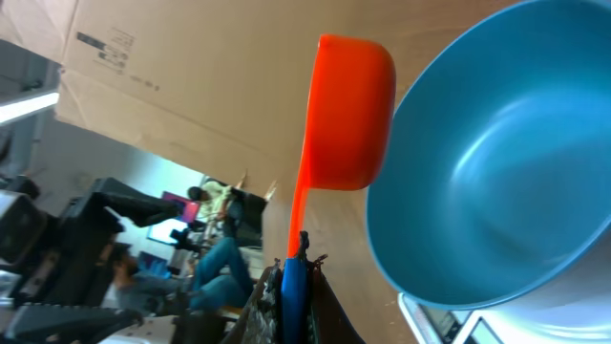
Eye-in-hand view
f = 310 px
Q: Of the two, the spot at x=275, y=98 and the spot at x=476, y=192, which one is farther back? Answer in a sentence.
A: Of the spot at x=275, y=98 and the spot at x=476, y=192, the more distant from the viewpoint is the spot at x=275, y=98.
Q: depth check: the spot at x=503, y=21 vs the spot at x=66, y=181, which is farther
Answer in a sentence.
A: Out of the spot at x=503, y=21 and the spot at x=66, y=181, the one further from the camera is the spot at x=66, y=181.
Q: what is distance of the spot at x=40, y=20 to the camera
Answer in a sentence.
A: The depth of the spot at x=40, y=20 is 79.4 centimeters.
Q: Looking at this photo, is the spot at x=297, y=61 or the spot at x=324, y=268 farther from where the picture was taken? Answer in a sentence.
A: Between the spot at x=297, y=61 and the spot at x=324, y=268, the more distant from the lens is the spot at x=297, y=61.
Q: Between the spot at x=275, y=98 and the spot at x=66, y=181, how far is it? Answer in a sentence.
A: The spot at x=275, y=98 lies at a distance from the spot at x=66, y=181 of about 378.6 centimeters.
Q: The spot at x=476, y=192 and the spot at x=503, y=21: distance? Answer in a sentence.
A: A straight line from the spot at x=476, y=192 to the spot at x=503, y=21 would be 11.1 centimeters long.
